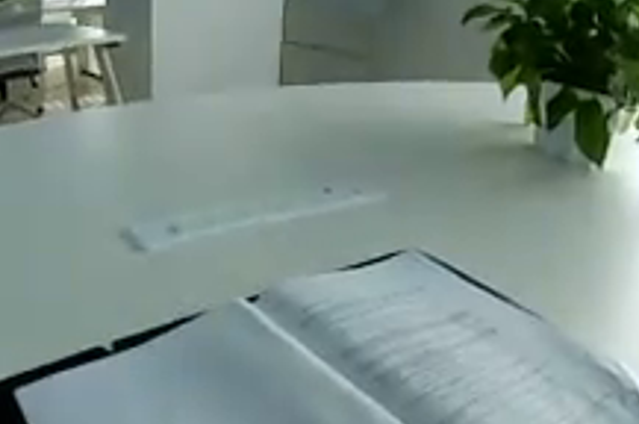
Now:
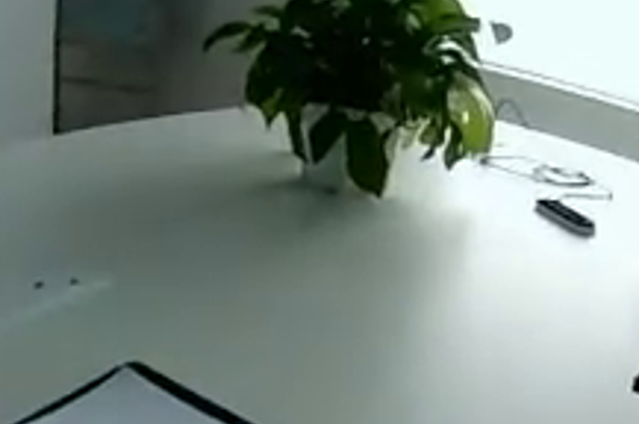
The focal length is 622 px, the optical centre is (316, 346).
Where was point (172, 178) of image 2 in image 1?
[422, 130]
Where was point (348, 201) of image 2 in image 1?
[574, 167]
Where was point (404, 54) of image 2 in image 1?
[626, 48]
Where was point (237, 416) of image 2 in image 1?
[496, 291]
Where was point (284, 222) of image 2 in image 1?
[520, 175]
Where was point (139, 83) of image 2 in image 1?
[362, 53]
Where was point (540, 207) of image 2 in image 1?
out of view
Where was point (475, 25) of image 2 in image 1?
out of view
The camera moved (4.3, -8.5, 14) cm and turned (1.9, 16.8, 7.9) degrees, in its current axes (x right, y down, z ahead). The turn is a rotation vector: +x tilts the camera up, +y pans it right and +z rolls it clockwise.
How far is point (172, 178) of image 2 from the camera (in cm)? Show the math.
In image 1: (422, 130)
Lens distortion: too large to triangulate
Estimated depth ~ 85.4 cm
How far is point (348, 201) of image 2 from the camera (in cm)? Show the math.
In image 1: (574, 167)
Lens distortion: too large to triangulate
Estimated depth ~ 82.9 cm
